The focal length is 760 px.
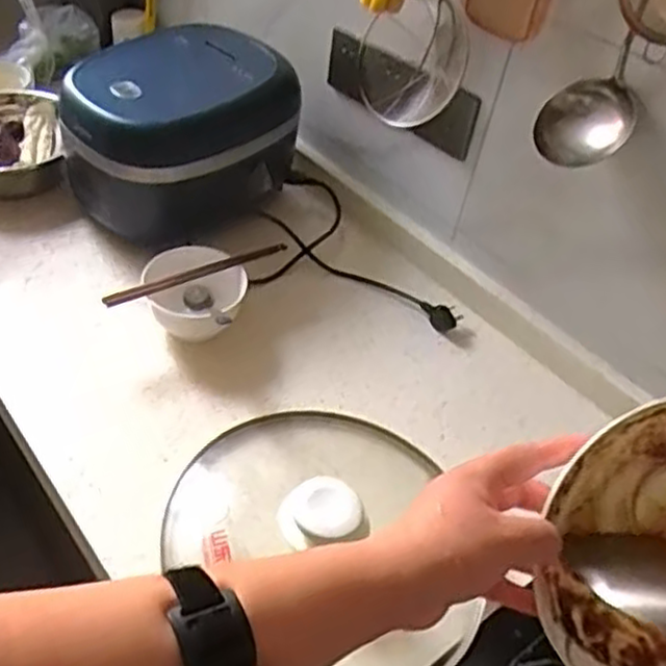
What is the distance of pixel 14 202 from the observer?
108.2 centimetres

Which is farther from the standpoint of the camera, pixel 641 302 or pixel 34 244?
pixel 34 244

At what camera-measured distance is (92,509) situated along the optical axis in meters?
0.758

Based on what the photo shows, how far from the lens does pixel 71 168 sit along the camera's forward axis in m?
1.049

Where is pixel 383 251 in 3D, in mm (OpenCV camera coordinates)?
(69, -118, 1100)

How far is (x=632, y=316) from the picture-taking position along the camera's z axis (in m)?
0.877

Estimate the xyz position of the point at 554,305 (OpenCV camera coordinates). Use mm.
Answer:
(259, -35, 951)

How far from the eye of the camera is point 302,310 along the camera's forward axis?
101.7cm

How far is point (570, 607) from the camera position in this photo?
0.516m

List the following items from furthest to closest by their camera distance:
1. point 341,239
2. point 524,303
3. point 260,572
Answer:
point 341,239 → point 524,303 → point 260,572

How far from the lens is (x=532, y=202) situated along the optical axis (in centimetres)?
90.8

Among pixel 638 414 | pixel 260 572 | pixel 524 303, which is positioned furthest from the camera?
pixel 524 303

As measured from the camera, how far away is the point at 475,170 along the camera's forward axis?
37.42 inches

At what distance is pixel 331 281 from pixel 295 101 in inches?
9.74

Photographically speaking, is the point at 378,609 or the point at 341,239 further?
the point at 341,239

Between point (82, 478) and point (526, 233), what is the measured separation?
22.95 inches

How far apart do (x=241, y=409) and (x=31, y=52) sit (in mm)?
847

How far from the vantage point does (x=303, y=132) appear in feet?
3.684

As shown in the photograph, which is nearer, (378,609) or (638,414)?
(378,609)

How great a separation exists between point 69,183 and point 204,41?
28.8 cm

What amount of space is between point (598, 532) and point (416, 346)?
0.480m

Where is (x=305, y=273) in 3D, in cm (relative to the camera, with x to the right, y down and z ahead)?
(-4.0, -8.3, 104.5)

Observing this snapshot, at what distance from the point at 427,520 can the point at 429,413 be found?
47.0cm
